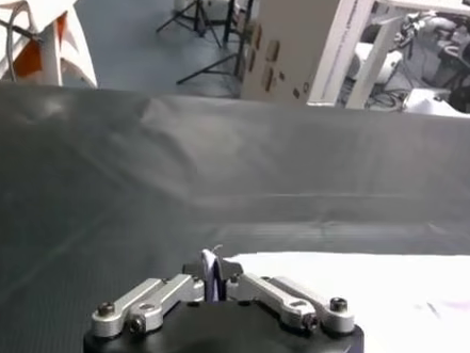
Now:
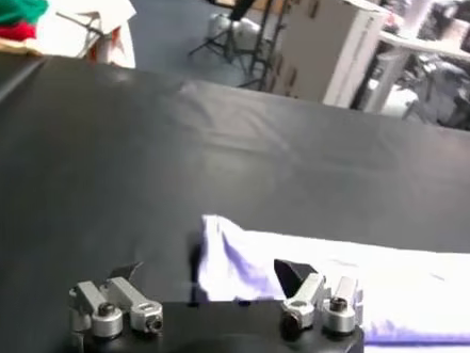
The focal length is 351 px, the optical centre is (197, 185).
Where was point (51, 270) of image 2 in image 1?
out of view
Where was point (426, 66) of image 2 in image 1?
[416, 24]
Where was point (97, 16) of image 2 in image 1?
[24, 7]
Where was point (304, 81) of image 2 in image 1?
[289, 56]
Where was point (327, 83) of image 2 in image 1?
[318, 60]
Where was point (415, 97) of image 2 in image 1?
[400, 57]
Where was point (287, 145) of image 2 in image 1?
[313, 197]
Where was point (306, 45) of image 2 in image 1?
[288, 13]
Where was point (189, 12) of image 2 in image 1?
out of view
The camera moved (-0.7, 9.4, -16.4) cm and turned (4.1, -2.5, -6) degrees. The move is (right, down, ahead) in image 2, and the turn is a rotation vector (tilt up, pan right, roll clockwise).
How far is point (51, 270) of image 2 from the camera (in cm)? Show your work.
Match in image 1: out of view, so can't triangulate
Depth by eye ≈ 24.5 cm
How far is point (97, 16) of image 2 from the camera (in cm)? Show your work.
Match in image 1: (24, 7)
Lens distortion: small
Corrected for the turn = (24, 7) rotated by (-4.1, 2.5, 6) degrees = (65, 25)
Disparity in x = 65 - 97 = -32 px
Pixels from centre = 65 - 197 = -132 px
Depth = (focal length · move right - pixels from centre · move ahead) / disparity = (351 · (-0.7) - (-132) · (-16.4)) / (-32) = (-245.7 - 2164.8) / (-32) = -2410.5 / (-32) = 75.3 cm
